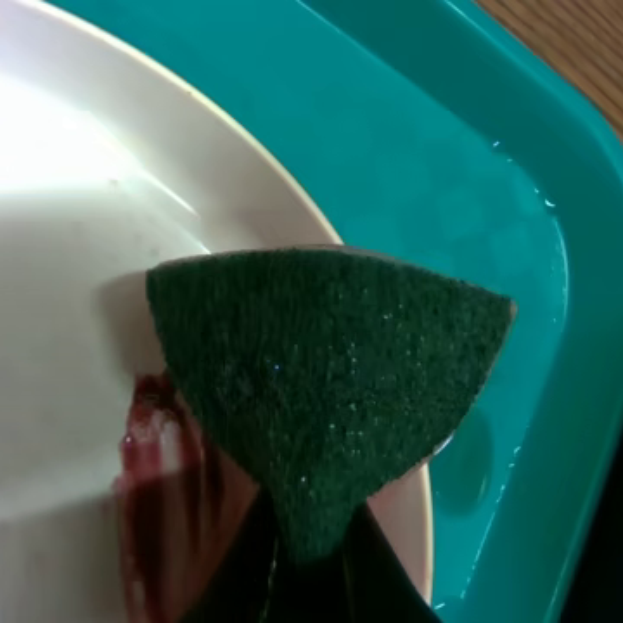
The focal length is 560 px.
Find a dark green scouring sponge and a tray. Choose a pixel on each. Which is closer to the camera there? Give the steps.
Dark green scouring sponge: at (333, 345), depth: about 7.9 cm
Tray: at (456, 158), depth: about 13.7 cm
Compare the depths: 7.9 < 13.7
Closer to the camera: dark green scouring sponge
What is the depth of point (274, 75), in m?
0.121
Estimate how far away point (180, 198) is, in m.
0.105
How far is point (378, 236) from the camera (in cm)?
12.9
